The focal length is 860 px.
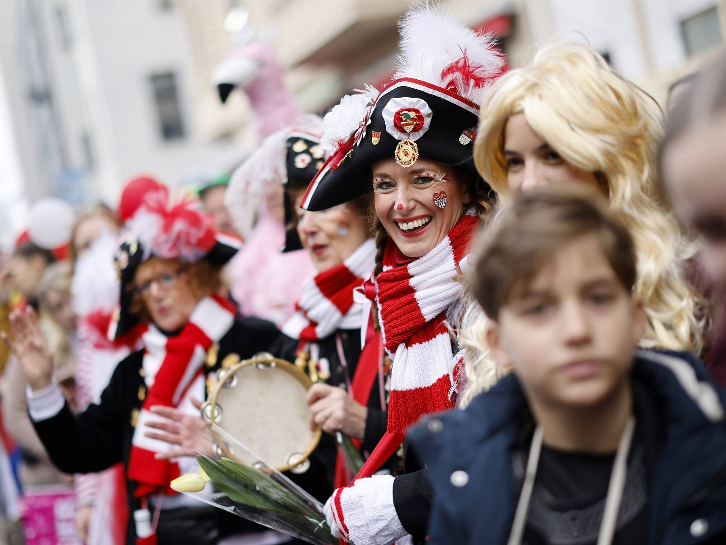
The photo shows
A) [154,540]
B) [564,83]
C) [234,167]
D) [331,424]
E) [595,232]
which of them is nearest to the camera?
[595,232]

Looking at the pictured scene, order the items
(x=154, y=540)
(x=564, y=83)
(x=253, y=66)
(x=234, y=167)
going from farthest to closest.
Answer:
(x=234, y=167) → (x=253, y=66) → (x=154, y=540) → (x=564, y=83)

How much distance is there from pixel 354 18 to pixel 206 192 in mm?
5411

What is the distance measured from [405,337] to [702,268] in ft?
3.26

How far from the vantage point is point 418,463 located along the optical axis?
2.69 m

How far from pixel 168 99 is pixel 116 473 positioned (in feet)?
81.5

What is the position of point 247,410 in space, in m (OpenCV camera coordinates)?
(-0.46, 0.55, 3.43)

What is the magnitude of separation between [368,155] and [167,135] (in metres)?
26.2

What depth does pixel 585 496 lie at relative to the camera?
5.42 ft

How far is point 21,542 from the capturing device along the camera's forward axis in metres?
7.46

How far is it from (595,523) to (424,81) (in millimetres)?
1672

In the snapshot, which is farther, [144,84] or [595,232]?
[144,84]

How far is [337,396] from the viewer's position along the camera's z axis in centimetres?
320

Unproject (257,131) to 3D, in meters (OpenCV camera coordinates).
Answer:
(-0.66, -0.87, 5.36)

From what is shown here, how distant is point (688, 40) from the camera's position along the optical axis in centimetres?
733

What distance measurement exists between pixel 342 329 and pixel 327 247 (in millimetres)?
381

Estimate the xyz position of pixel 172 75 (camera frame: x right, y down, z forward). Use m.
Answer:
(-6.30, -6.53, 28.50)

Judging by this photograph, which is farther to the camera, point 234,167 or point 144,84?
point 144,84

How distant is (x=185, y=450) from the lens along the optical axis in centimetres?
348

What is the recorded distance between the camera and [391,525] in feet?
8.52

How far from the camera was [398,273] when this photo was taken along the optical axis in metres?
2.86

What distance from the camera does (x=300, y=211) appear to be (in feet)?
13.0
